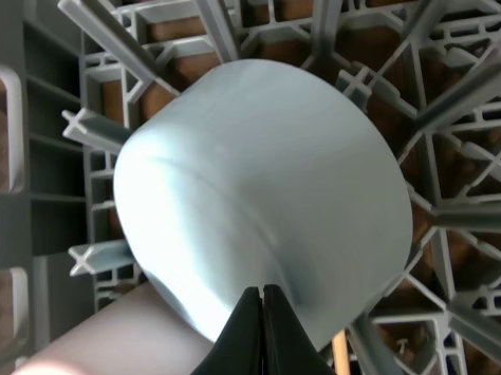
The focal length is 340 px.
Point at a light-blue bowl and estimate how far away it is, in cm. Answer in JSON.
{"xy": [258, 201], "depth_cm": 10.0}
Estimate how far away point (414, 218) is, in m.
0.191
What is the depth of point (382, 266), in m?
0.114
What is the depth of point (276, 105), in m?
0.109
